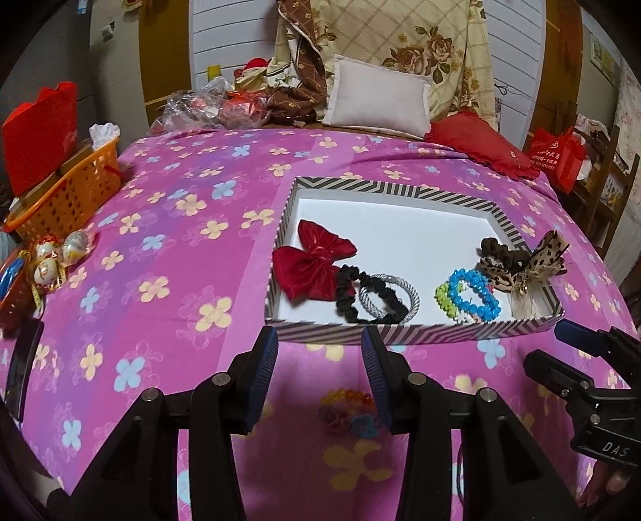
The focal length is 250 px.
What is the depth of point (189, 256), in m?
0.264
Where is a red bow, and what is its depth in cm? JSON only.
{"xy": [303, 273], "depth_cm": 21.6}
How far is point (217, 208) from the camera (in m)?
0.332
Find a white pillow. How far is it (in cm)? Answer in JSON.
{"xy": [372, 98], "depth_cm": 73.6}
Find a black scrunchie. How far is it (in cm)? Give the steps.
Position in the image: (348, 273)
Endpoints: (335, 293), (396, 296)
Size in the image = √((396 − 335)² + (296 − 293)²) = 61 px
Real size ≈ 5.5 cm
Distance = focal length × real size ÷ size in the image = 250 × 5.5 ÷ 61 = 22.5 cm
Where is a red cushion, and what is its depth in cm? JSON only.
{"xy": [464, 131], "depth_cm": 62.7}
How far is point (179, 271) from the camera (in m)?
0.247
